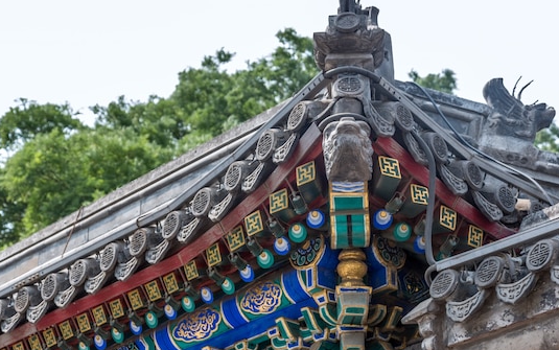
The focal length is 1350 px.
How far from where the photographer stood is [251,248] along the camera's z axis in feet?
32.4

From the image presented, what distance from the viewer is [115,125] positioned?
28.7 m

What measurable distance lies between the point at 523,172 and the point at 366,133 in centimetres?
315

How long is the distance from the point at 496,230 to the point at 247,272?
187cm

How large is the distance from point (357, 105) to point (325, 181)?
23.4 inches

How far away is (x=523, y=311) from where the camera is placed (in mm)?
8355

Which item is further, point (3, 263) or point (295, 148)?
point (3, 263)

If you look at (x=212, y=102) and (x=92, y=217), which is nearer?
(x=92, y=217)

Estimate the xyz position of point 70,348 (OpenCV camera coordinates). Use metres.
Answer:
(-1.78, 1.47, 11.49)

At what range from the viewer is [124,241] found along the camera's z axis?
35.2 ft

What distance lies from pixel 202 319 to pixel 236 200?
1313 millimetres

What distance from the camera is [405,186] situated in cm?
939

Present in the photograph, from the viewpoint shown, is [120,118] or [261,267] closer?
[261,267]

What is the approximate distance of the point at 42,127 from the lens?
92.9 ft

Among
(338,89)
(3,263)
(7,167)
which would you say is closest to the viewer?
(338,89)

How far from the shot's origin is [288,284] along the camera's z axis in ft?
32.5

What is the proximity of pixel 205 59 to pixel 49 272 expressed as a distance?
1887cm

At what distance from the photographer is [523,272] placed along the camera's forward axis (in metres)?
8.46

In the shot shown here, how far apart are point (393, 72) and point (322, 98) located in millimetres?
2310

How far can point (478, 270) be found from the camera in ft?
28.4

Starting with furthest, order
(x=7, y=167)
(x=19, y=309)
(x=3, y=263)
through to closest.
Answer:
(x=7, y=167) > (x=3, y=263) > (x=19, y=309)

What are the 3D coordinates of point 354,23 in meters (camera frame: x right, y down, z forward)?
(0.54, -1.08, 9.59)

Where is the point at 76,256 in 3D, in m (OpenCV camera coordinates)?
(-1.66, 0.67, 11.06)
